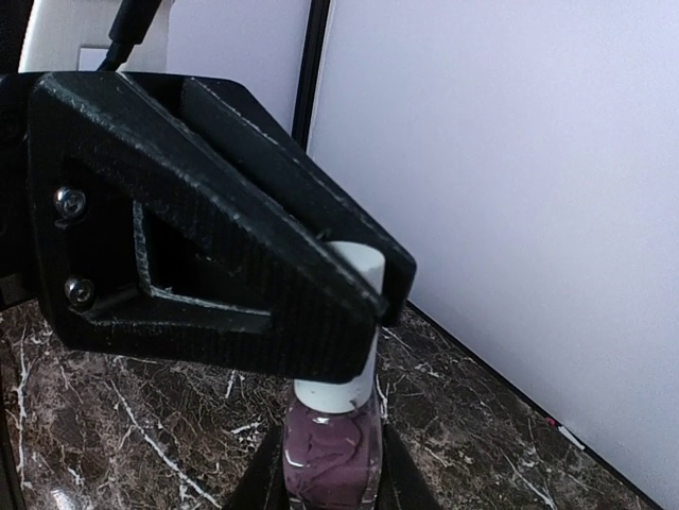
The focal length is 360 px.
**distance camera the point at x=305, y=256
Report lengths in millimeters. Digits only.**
52

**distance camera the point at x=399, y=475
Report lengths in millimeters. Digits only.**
66

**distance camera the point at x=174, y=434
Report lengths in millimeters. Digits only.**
401

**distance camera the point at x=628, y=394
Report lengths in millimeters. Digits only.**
410

